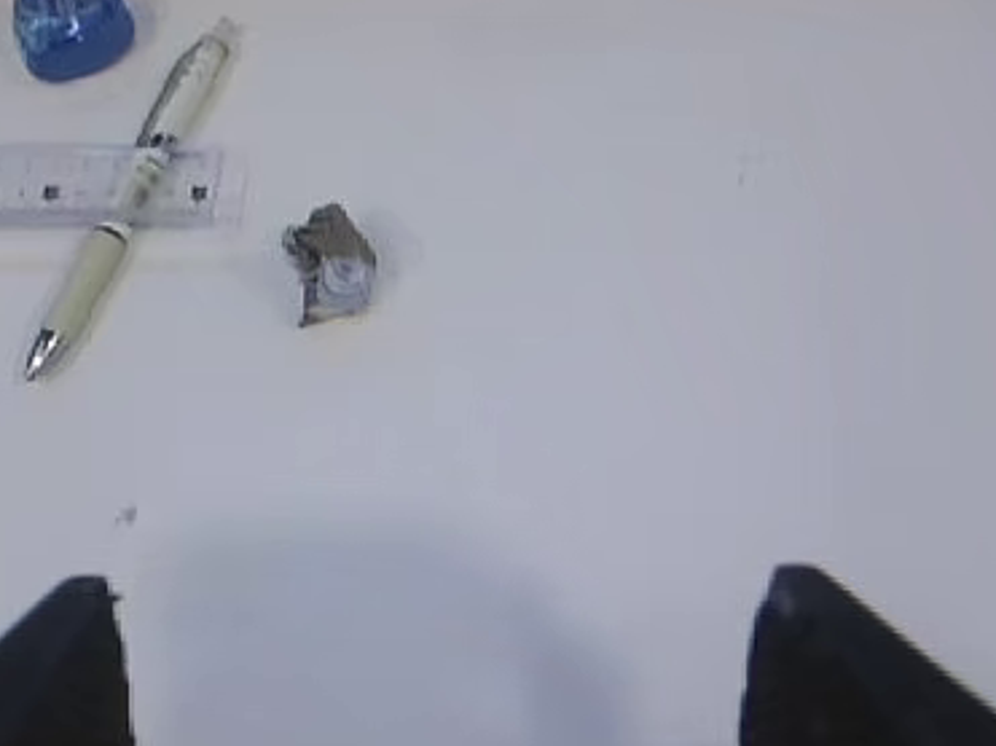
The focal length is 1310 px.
Operator: Operator check: the paper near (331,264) left or right of TCP?
Robot: left
Operator: how far ahead along the gripper direction is the paper
In m, please. A rough figure will do.
Robot: around 0.26 m
